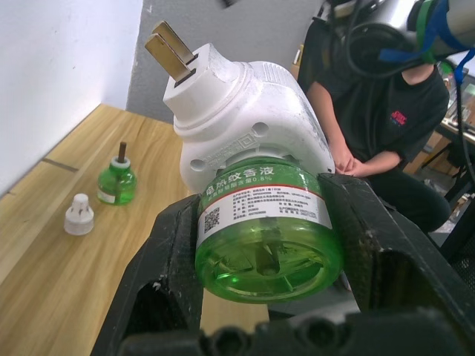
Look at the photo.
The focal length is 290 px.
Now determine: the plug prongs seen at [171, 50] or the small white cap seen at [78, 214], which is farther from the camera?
The small white cap.
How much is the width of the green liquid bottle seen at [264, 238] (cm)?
3.6 centimetres.
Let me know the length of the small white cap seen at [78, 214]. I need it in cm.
4.1 centimetres.
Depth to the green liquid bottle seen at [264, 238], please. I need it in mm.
71 millimetres.
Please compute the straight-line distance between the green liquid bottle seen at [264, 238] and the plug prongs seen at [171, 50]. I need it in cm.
7.2 centimetres.
